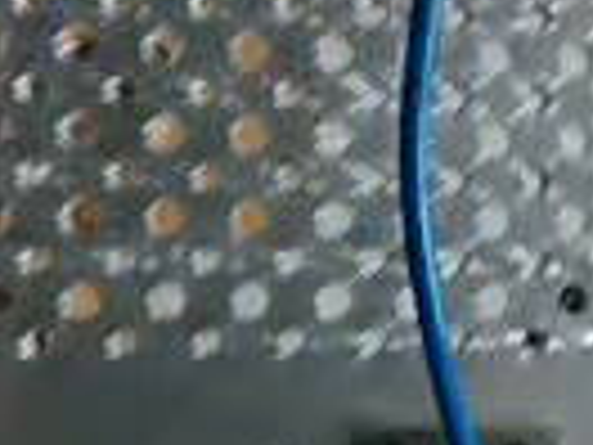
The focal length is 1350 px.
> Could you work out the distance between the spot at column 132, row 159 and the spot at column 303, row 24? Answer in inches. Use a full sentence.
A straight line from the spot at column 132, row 159 to the spot at column 303, row 24 would be 2.1 in long.
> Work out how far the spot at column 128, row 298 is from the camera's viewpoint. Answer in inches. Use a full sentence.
Measured from the camera, the spot at column 128, row 298 is 13.3 in away.
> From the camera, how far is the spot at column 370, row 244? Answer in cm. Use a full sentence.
The z-distance from the camera to the spot at column 370, row 244 is 33.7 cm.
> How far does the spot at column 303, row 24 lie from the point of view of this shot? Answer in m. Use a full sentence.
Seen from the camera, the spot at column 303, row 24 lies at a depth of 0.339 m.
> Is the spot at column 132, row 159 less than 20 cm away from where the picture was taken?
no
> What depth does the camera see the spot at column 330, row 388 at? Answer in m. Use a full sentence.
The z-distance from the camera to the spot at column 330, row 388 is 0.335 m.
